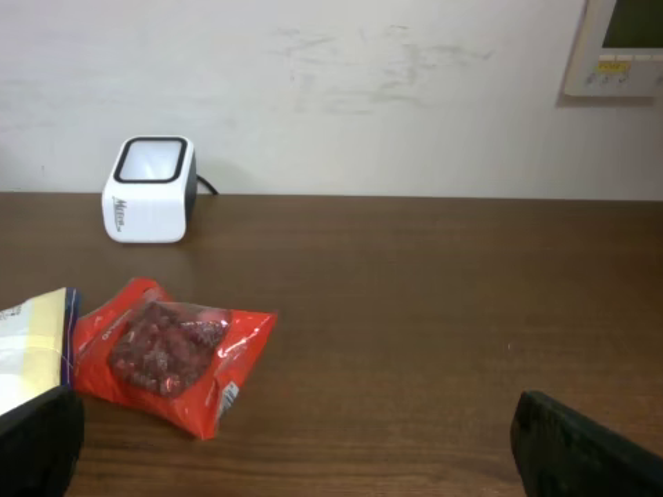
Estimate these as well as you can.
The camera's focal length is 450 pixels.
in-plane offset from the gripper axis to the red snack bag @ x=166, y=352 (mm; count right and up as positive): (-86, -113)
